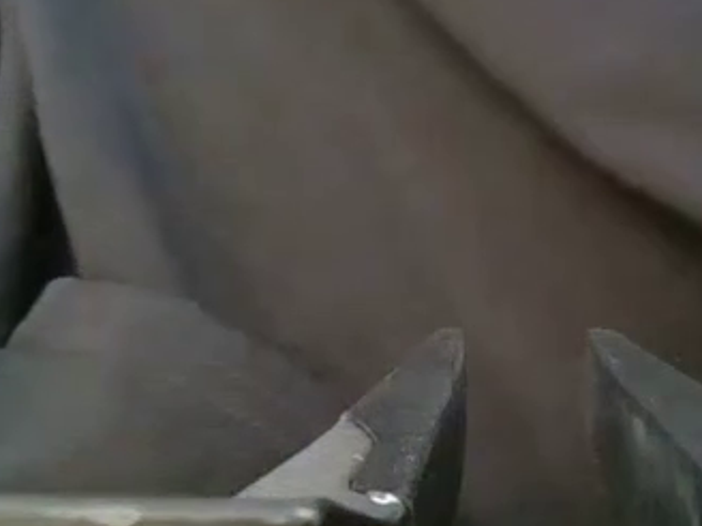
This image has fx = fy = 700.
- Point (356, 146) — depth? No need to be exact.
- 17cm or so.
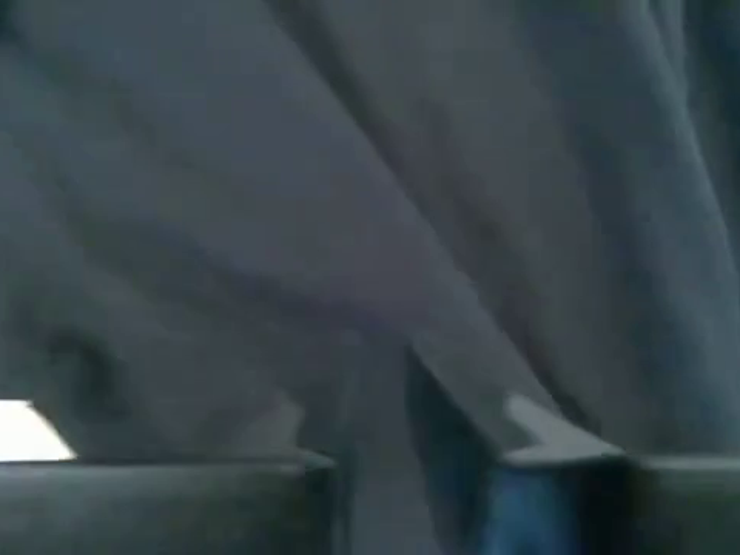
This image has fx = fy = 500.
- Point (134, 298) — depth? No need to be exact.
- 15cm or so.
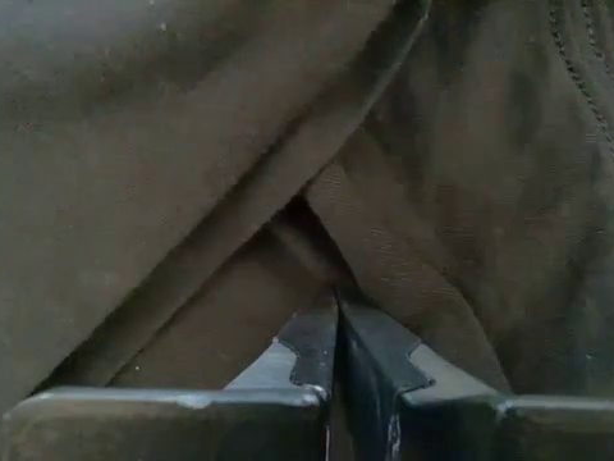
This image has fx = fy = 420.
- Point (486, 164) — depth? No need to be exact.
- 11cm or so.
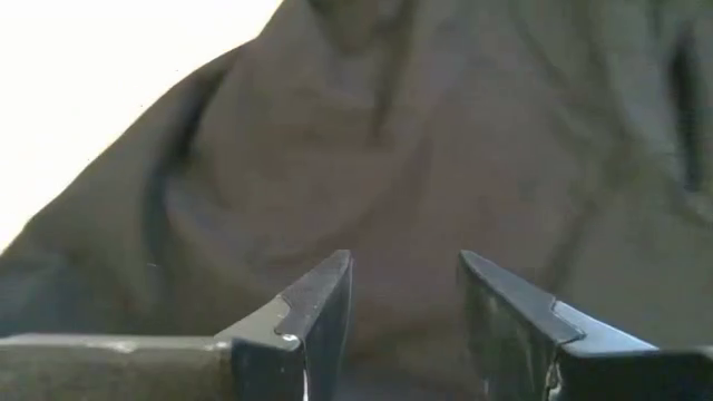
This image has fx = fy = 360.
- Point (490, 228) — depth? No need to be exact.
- 19cm or so.
